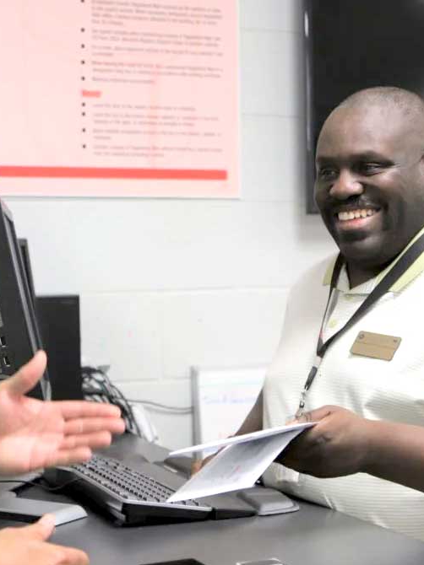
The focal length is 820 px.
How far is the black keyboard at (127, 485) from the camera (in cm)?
137.3
